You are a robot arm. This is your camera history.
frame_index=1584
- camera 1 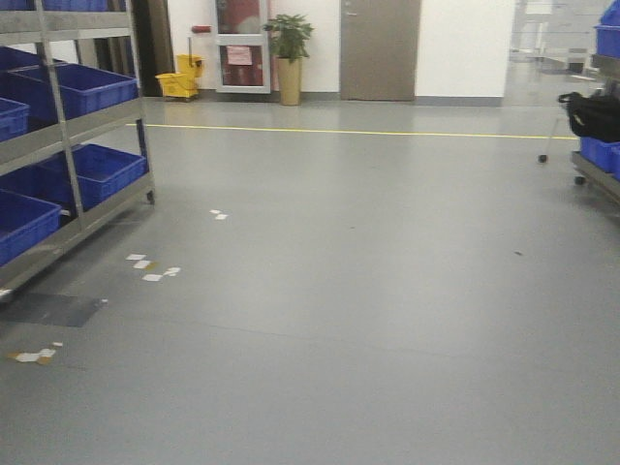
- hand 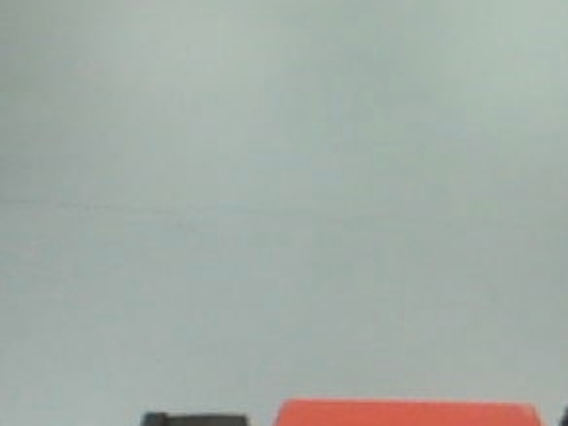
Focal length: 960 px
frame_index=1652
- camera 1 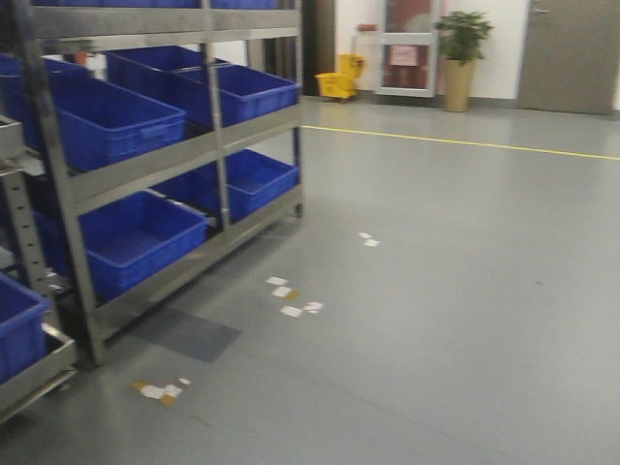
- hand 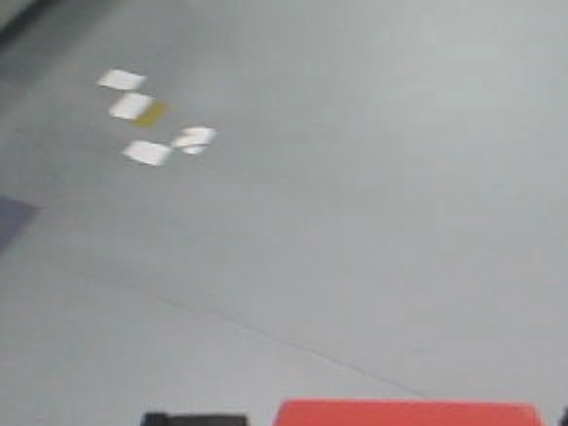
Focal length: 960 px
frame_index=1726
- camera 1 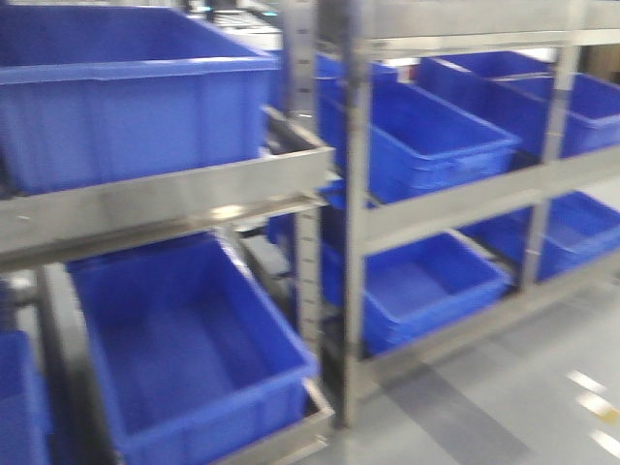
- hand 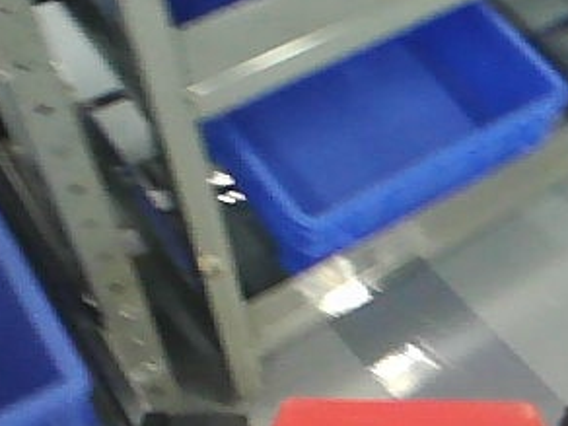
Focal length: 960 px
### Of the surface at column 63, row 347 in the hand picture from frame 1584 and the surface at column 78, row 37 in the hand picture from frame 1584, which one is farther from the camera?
surface at column 78, row 37 in the hand picture from frame 1584

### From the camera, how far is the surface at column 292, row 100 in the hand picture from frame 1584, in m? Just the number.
1.71

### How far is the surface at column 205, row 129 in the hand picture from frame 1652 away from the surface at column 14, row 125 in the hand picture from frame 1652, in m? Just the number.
0.34

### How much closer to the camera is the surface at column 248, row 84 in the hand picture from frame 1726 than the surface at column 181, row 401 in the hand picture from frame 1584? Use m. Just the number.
0.47

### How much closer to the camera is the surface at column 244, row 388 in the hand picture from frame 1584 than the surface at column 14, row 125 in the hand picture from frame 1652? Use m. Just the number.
0.35

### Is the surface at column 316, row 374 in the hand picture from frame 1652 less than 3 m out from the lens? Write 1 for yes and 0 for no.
1

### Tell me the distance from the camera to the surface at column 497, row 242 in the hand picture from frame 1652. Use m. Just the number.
1.36

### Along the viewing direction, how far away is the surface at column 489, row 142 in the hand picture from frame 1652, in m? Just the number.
1.50

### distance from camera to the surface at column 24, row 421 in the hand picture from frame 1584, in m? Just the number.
1.34

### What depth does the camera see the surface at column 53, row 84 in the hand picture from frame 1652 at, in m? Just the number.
1.80

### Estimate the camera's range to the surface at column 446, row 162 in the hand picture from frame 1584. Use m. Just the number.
1.57

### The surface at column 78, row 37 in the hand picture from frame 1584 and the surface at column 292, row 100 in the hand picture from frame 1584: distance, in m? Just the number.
0.48

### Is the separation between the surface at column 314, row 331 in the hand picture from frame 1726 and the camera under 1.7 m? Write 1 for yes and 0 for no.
1

